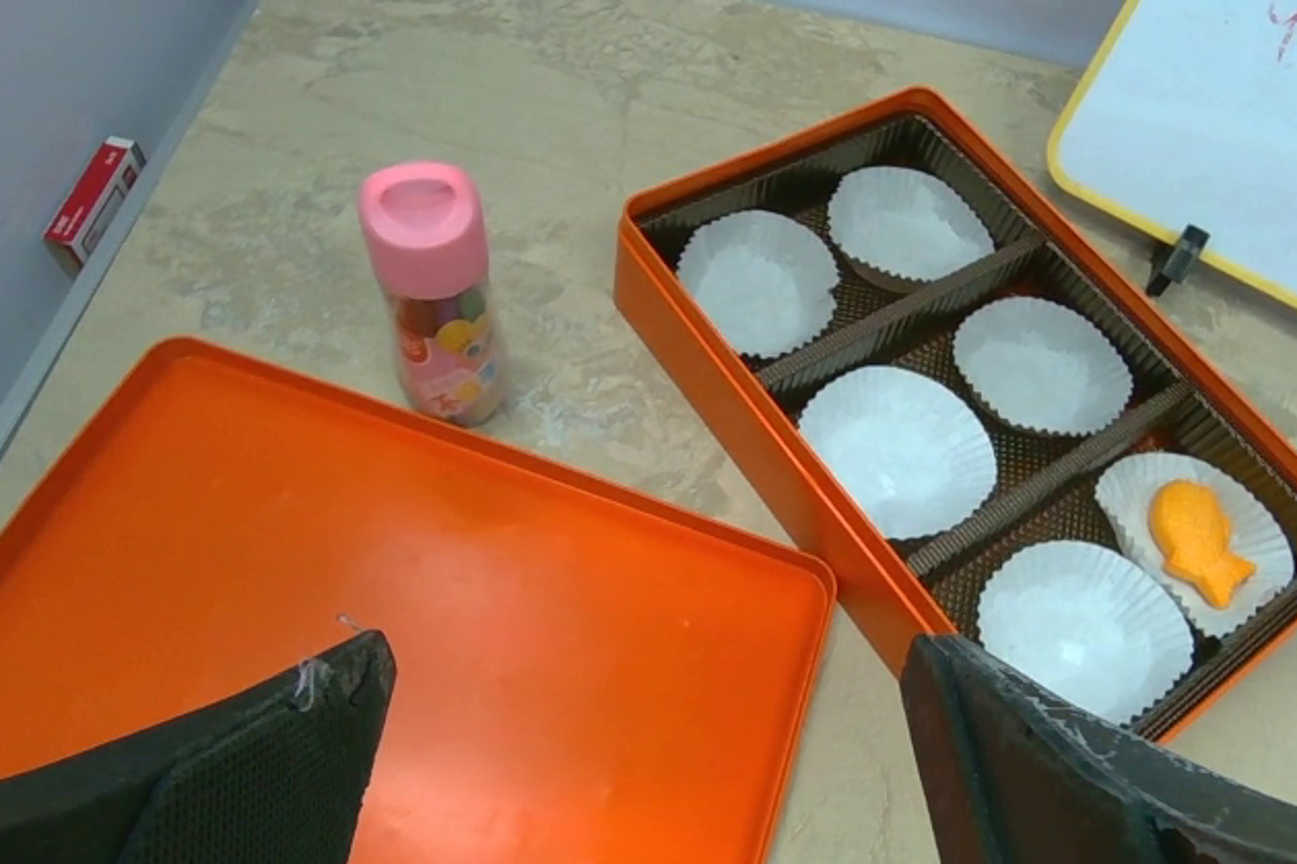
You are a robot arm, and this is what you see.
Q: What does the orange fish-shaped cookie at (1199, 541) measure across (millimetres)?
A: 37 millimetres
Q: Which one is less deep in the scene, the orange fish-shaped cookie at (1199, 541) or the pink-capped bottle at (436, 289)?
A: The pink-capped bottle
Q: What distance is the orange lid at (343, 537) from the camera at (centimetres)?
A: 37.3 centimetres
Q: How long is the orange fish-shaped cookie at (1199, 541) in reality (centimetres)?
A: 6.2 centimetres
